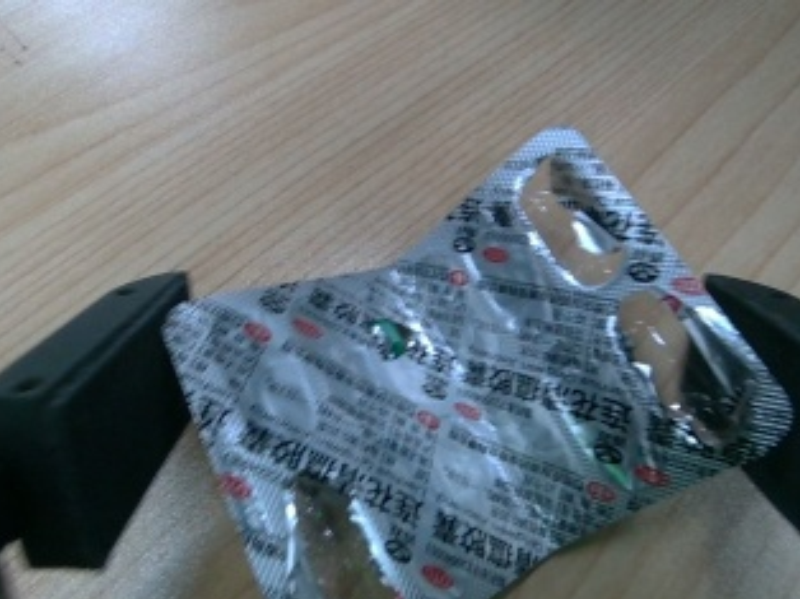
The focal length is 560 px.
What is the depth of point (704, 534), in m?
0.09
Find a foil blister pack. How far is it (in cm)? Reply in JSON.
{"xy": [462, 401], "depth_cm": 9.7}
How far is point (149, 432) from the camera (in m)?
0.08
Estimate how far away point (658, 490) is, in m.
0.08
